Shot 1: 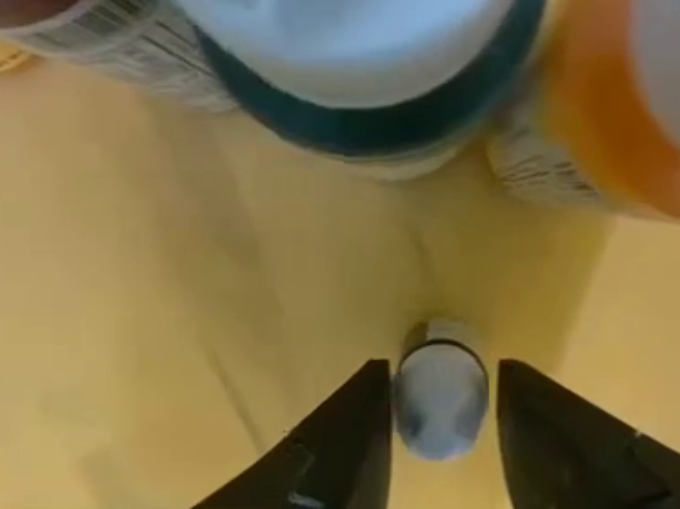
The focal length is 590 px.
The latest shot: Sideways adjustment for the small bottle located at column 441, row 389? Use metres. left: 0.003m
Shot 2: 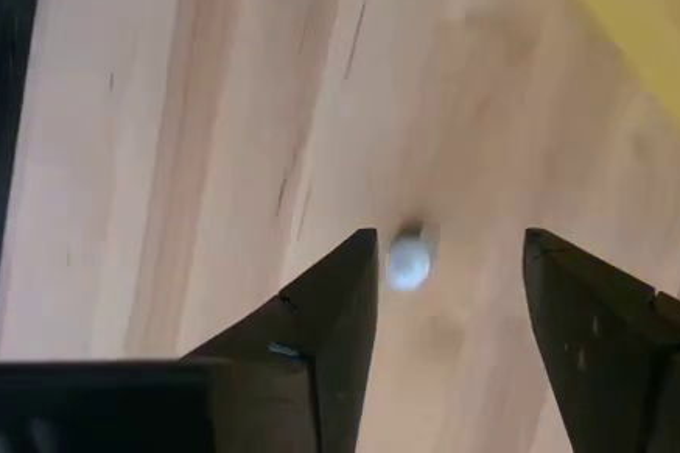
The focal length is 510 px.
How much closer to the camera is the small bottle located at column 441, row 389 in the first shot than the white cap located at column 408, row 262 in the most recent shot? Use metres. 0.094m
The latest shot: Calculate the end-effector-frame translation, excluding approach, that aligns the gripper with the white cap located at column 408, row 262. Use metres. left: 0.012m; down: 0.044m
